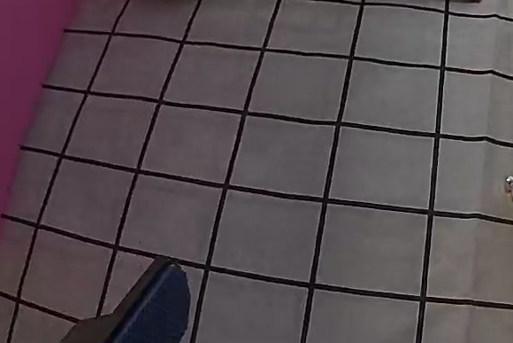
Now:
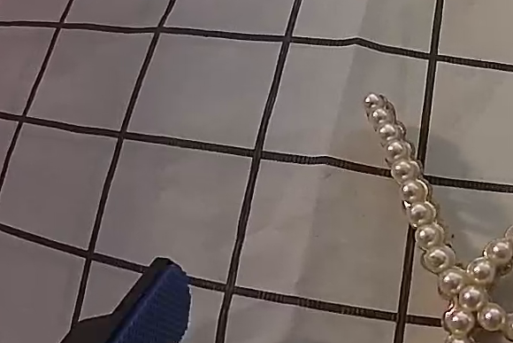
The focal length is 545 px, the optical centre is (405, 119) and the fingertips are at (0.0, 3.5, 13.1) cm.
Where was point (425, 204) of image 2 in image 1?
out of view
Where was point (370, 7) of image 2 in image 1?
[490, 115]
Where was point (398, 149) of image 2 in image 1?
out of view
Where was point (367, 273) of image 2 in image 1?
[509, 283]
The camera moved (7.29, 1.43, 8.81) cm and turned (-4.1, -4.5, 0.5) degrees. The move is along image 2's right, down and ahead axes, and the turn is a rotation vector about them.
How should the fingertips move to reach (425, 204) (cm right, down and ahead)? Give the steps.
In image 1: out of view, so can't triangulate
Depth by eye ≈ 13.3 cm
Right of the camera = (x - centre x) × depth / focal length = (425 - 405) × 13.3 / 545 = 0.5 cm
Down from the camera = (y - centre y) × depth / focal length = (204 - 119) × 13.3 / 545 = 2.1 cm
From the fingertips = (right, down, depth) - fingertips = (0.5, 2.1, 13.3) - (0.0, 3.5, 13.1) = (0.5, -1.4, 0.2) cm
Is that point where the fingertips would close? maybe
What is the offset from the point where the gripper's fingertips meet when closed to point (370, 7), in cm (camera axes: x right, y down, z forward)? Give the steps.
In image 1: (490, 115)
Lens distortion: small
With the camera's turn undone = (490, 115) rotated by (4.1, 4.5, -0.5) degrees = (535, 75)
Shift in x = 535 - 370 = 165 px
Pixels from centre = 535 - 405 = 130 px
Depth = (focal length × move right - pixels from centre × move ahead) / shift = (545 × 7.29 - 130 × 8.81) / 165 = (3973.05 - 1145.3) / 165 = 2827.75 / 165 = 17.1 cm
Right of the camera = (x - centre x) × depth / focal length = (370 - 405) × 17.1 / 545 = -1.1 cm
Down from the camera = (y - centre y) × depth / focal length = (7 - 119) × 17.1 / 545 = -3.5 cm
From the fingertips = (right, down, depth) - fingertips = (-1.1, -3.5, 17.1) - (0.0, 3.5, 13.1) = (-1.1, -7.0, 4.0) cm
Is that point where the fingertips would close? no
